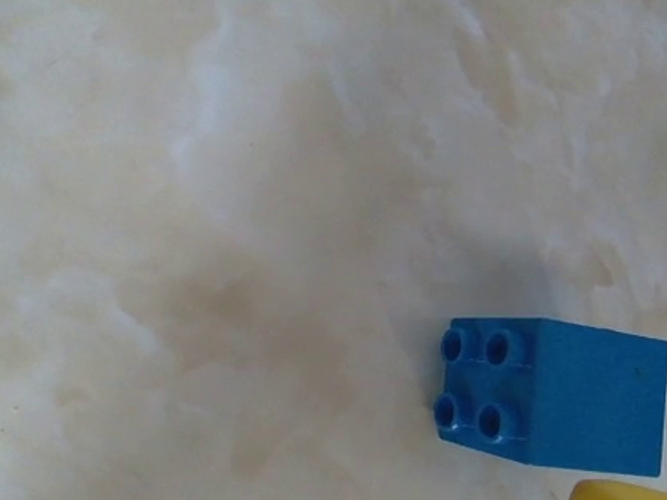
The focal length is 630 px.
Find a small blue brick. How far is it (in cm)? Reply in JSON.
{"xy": [545, 393], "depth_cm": 13.4}
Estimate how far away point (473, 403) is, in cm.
15.1
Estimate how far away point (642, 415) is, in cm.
14.2
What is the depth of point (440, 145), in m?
0.17
